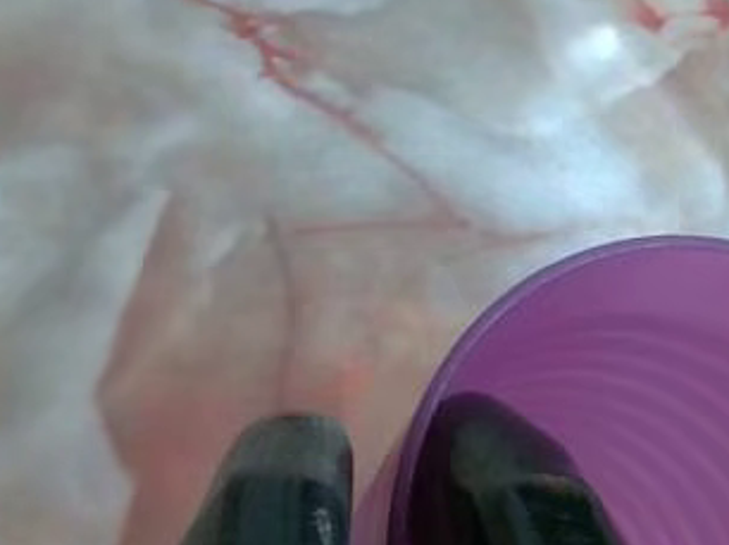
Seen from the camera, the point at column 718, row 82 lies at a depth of 10.6 in.
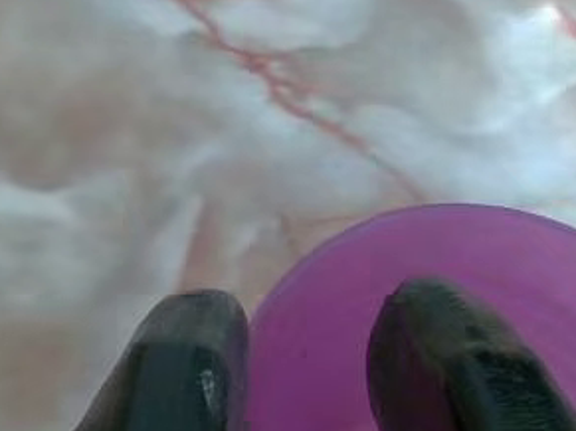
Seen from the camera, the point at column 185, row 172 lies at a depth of 9.5 in.
